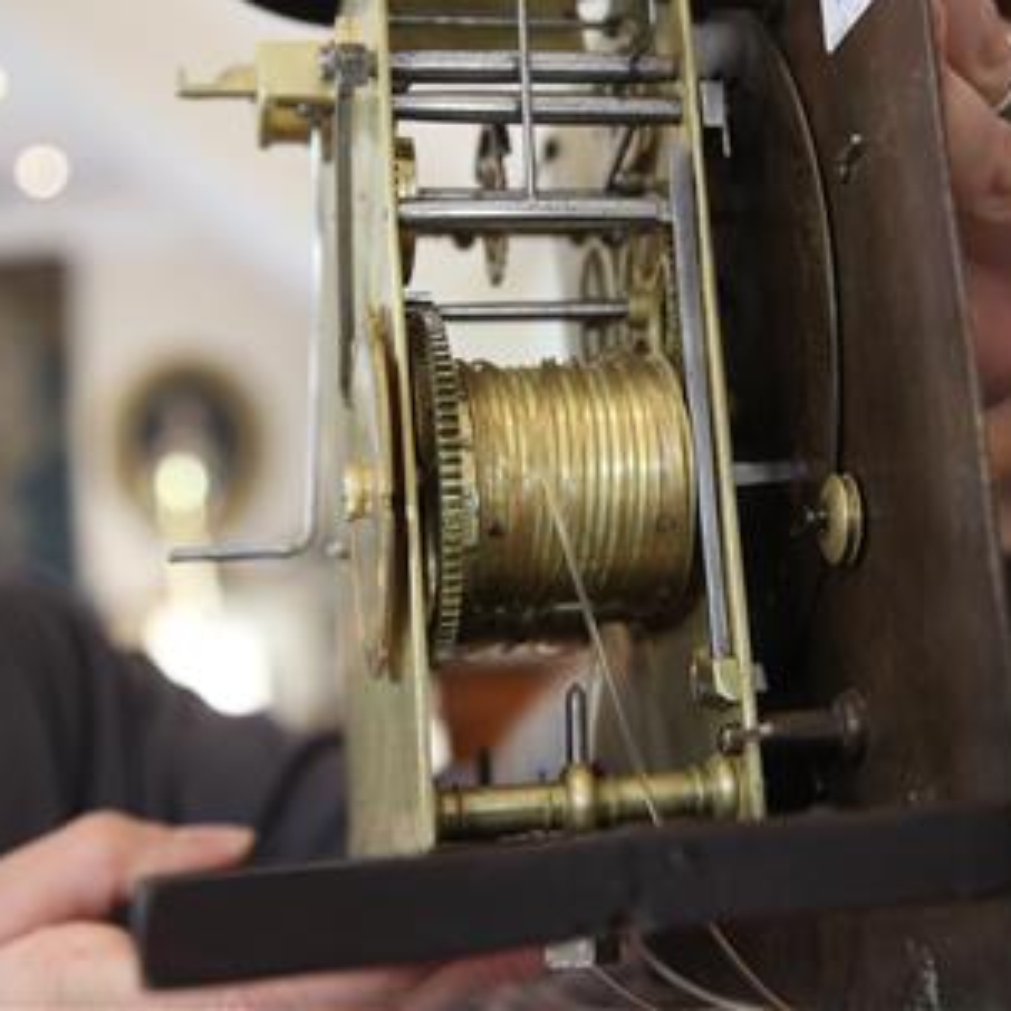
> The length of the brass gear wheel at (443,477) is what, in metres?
About 0.065 meters.
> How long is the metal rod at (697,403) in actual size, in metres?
About 0.098 meters.
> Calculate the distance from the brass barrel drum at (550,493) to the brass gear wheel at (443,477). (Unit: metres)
About 0.024 meters.
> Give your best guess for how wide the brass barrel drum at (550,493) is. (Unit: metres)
About 0.055 meters.
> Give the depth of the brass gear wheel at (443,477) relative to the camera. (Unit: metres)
About 0.458 meters.
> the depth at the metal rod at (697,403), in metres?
About 0.469 meters.
